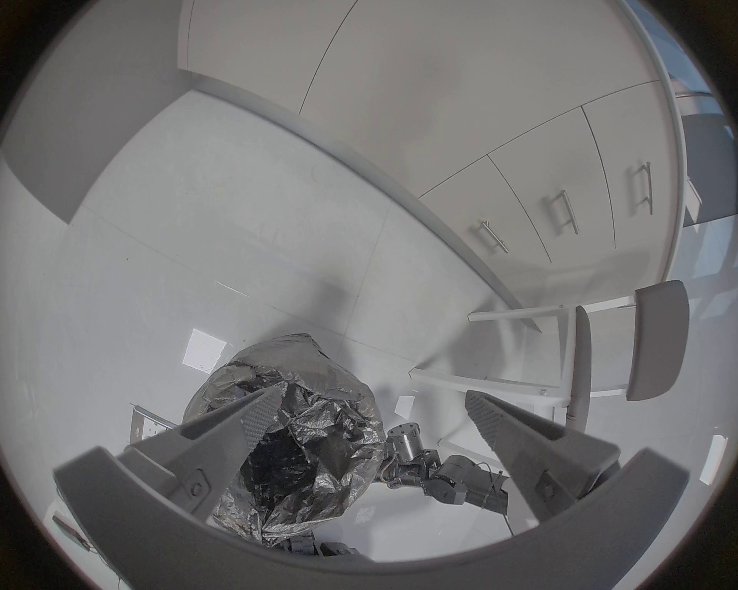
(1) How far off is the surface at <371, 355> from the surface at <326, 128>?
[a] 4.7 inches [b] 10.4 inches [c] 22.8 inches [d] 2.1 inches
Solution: c
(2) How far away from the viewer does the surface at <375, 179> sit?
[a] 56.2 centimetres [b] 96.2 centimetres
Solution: a
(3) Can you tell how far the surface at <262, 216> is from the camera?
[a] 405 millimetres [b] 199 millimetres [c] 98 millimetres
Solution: a
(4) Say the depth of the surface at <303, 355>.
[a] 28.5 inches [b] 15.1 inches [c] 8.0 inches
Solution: c
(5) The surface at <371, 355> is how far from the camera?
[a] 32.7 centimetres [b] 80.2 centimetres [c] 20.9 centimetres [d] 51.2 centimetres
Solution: d
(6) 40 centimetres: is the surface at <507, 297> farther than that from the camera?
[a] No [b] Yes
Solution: b
